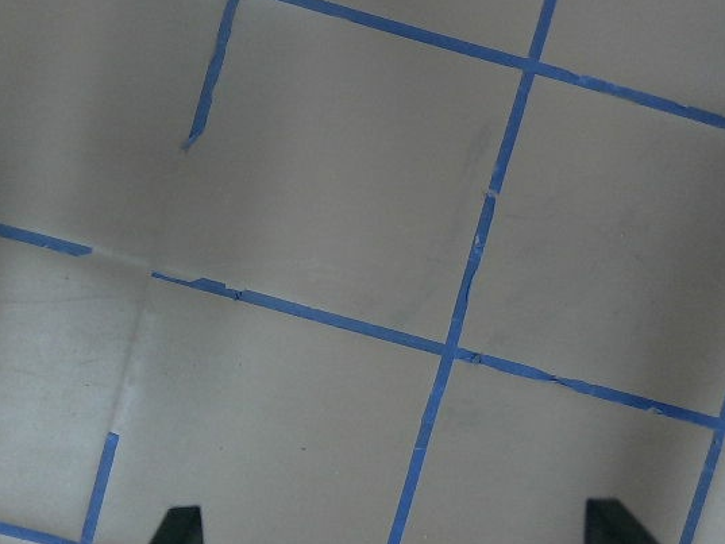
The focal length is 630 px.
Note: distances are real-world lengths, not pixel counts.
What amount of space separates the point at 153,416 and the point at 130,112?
9.71 inches

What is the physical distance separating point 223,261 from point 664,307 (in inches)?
14.32

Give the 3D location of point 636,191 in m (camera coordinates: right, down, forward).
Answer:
(0.223, -0.066, 0.520)

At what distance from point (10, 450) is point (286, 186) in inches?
12.36

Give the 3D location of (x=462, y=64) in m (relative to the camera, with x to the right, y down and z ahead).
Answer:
(0.080, -0.167, 0.512)

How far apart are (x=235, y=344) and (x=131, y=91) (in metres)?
0.220

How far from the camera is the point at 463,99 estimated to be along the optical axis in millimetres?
512

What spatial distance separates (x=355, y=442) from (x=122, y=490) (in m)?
0.197

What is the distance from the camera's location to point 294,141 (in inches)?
19.97

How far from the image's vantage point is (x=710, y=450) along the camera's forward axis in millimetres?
528

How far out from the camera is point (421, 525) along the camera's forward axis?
51.9cm

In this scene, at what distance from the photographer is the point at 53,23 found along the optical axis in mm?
497

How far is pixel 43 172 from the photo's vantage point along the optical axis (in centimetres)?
49.9

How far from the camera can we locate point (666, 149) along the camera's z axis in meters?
0.521

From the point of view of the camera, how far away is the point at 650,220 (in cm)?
52.1

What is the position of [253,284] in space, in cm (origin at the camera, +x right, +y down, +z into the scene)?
(-8.9, 1.0, 50.9)

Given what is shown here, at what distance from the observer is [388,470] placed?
51.7 centimetres

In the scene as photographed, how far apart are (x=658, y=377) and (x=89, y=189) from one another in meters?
0.489
